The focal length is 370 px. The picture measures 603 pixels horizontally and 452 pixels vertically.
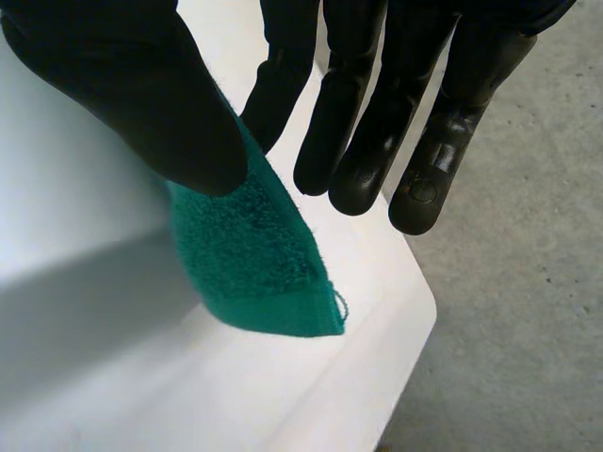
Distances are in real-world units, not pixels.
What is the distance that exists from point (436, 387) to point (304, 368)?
539 millimetres

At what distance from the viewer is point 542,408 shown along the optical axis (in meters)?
0.73

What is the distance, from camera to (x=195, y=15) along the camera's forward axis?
0.57 m

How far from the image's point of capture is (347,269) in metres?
0.60

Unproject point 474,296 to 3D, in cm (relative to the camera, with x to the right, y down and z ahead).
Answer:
(35.0, 14.6, 73.3)

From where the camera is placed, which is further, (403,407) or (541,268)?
(403,407)

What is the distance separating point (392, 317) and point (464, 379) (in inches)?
12.56

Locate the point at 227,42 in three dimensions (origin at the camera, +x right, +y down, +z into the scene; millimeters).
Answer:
(-114, -291, 597)

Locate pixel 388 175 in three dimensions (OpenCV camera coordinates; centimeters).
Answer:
(18.3, -9.6, 75.2)

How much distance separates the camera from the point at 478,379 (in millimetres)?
783

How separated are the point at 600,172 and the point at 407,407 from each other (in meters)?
0.67

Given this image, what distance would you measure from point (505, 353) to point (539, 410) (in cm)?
13.1

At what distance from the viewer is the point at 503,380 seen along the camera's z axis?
754mm

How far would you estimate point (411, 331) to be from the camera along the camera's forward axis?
0.66 m

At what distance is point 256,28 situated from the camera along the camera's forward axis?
26.00 inches

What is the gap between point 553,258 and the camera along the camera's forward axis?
0.64 m

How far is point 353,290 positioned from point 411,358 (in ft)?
0.55

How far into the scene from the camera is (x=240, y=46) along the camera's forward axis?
61.6cm

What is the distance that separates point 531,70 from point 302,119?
37.6cm

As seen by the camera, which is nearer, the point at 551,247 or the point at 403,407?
the point at 551,247
